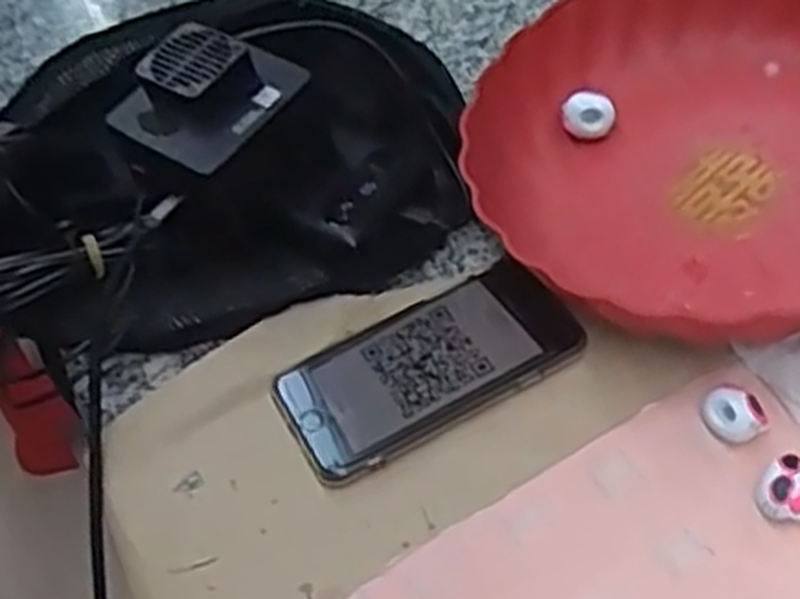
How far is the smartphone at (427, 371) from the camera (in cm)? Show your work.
Edge pixels: (293, 437), (556, 295)
Physical size across the view ~ 13.8 cm
Size in the image = sqrt((556 - 293)**2 + (437 - 295)**2) = 299 px
Focal length ~ 1040 px
Depth = focal length * physical size / size in the image = 1040 * 13.8 / 299 = 48.0 cm
